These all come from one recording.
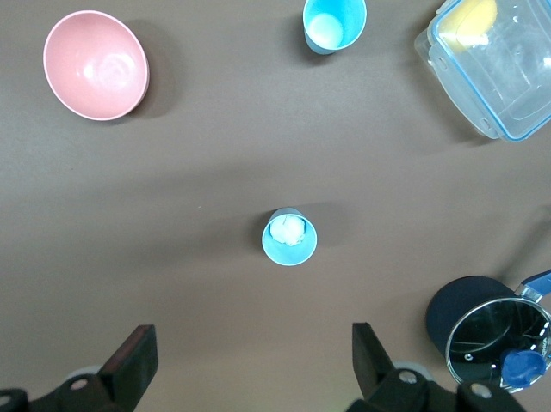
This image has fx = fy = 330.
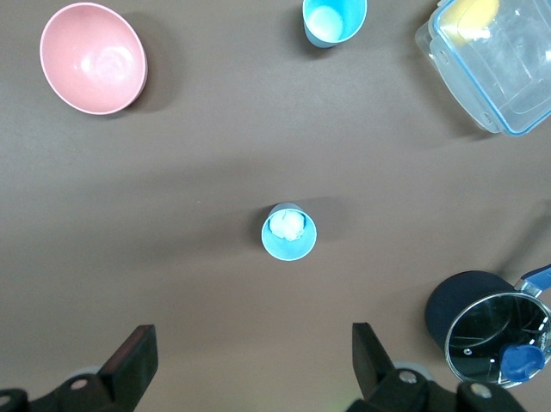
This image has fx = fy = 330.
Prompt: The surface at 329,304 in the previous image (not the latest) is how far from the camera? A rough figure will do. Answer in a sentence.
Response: It's about 0.58 m away.

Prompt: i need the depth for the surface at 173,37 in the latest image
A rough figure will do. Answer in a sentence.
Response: It's roughly 0.48 m from the lens.

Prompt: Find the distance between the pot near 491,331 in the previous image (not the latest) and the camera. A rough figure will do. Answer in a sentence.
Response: I'd estimate 0.57 m.

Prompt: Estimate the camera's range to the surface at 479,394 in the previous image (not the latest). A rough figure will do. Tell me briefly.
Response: Looks like 0.09 m.

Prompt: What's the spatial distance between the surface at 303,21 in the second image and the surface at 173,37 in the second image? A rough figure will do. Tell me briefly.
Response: Best guess: 0.19 m.

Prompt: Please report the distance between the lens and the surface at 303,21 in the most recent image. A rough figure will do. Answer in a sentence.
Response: I'd say 0.43 m.

